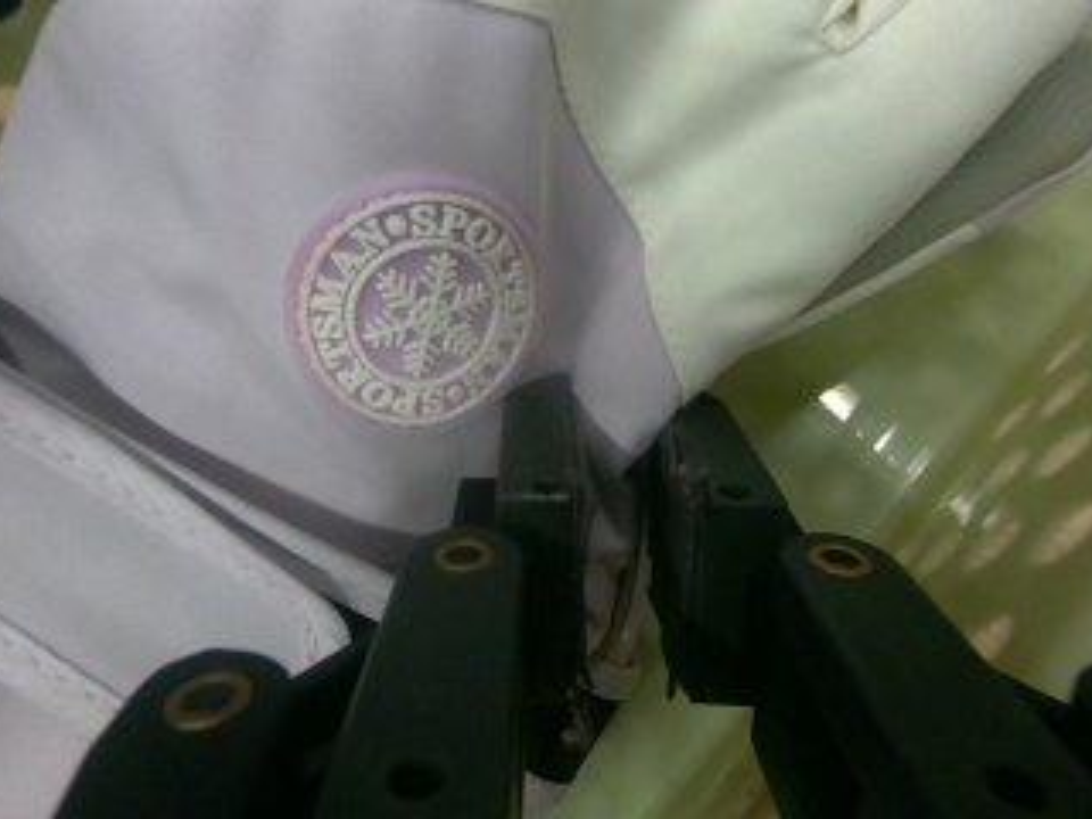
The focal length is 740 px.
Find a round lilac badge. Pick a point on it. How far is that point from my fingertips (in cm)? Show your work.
Where the fingertips would meet: at (593, 452), depth ~ 11.2 cm
Round lilac badge: at (414, 302), depth ~ 8.5 cm
Ahead = object depth - fingertip depth = 8.5 - 11.2 = -2.7 cm
Right of the fingertips ~ -2.3 cm
Down from the fingertips ~ -1.9 cm
Straight-line distance = sqrt(ahead**2 + right**2 + down**2) = sqrt((-2.7)**2 + (-2.3)**2 + (-1.9)**2) = 4.0 cm
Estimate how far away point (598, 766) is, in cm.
13.5
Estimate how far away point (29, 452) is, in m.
0.081
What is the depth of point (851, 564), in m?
0.069
